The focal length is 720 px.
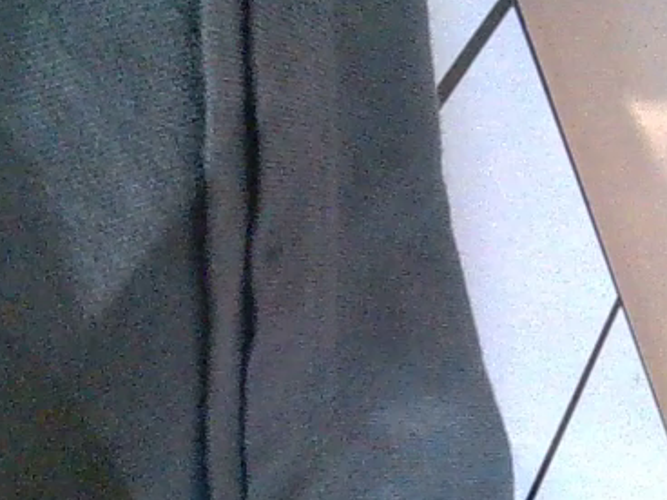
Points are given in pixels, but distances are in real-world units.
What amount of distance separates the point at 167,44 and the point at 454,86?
67 mm

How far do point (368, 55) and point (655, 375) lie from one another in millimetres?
170

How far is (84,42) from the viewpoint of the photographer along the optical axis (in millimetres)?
87

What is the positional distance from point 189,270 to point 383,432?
49mm

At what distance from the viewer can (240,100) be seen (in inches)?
3.97

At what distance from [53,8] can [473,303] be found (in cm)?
10.2

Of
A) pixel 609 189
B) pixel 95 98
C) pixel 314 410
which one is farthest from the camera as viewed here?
pixel 609 189

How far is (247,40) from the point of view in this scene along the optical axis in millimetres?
101

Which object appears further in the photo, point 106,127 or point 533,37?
point 533,37

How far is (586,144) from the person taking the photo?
18.7 cm

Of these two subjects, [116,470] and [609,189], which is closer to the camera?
[116,470]

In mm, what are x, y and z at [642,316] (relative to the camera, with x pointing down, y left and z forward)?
(20, -94, 222)

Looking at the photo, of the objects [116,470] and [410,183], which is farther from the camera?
[410,183]

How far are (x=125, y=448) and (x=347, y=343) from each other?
0.04 meters

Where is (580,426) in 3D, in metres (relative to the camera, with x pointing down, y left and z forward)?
(0.049, -0.069, 0.199)

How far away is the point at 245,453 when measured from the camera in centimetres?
10.4

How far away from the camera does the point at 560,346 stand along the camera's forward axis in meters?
0.19

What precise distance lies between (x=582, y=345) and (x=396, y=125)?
0.10 m

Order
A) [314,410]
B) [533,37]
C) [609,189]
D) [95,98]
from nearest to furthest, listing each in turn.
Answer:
[95,98] → [314,410] → [533,37] → [609,189]

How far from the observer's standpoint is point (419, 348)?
12.9 cm

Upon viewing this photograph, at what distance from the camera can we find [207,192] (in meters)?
0.10

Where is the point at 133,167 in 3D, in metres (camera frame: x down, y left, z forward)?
(-0.011, 0.026, 0.093)

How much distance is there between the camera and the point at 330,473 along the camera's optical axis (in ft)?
0.39
